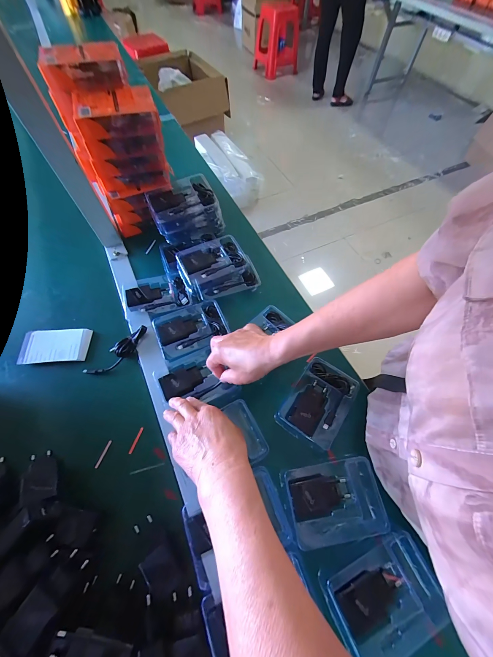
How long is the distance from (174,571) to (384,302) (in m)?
0.401

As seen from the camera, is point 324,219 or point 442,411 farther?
point 324,219

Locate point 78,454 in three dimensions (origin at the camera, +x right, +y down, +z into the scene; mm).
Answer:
(-256, 192, 380)

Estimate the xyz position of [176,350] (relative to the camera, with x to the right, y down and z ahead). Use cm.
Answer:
(-11.9, 3.8, 42.6)

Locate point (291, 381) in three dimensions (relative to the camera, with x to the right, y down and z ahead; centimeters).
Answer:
(7.7, 9.0, 43.0)

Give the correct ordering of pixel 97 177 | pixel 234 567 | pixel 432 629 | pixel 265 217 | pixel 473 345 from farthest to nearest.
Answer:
1. pixel 265 217
2. pixel 97 177
3. pixel 432 629
4. pixel 234 567
5. pixel 473 345

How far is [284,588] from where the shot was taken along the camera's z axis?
0.174m

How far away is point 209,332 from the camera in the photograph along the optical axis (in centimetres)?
44.4

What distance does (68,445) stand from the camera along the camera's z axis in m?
0.386

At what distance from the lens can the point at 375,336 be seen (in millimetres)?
289

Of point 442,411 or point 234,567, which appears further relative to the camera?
point 234,567

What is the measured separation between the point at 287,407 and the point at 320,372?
8.7cm

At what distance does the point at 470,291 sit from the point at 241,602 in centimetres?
25.0

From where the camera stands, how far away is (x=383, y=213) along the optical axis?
5.728 feet

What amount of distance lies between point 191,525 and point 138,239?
1.818 ft

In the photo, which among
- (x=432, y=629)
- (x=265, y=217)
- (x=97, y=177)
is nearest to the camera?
(x=432, y=629)

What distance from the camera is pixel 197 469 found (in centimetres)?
26.3

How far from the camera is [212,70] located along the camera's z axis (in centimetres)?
177.8

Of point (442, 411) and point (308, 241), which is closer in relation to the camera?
point (442, 411)

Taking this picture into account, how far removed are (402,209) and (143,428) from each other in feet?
6.923

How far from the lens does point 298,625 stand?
6.18 inches

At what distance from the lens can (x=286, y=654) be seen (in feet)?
0.485

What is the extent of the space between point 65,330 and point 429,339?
0.544 metres
